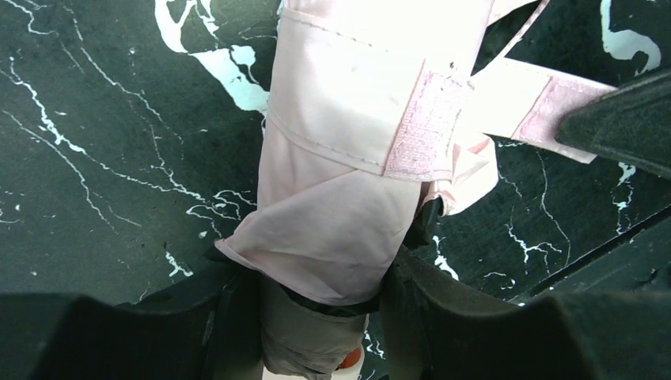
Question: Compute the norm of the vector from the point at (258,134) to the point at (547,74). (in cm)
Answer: around 11.2 cm

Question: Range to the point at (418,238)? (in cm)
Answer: around 11.0 cm

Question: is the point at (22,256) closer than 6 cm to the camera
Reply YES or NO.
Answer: NO

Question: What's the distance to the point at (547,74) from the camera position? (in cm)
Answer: around 12.8 cm

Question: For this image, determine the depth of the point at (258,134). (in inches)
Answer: around 5.2 in

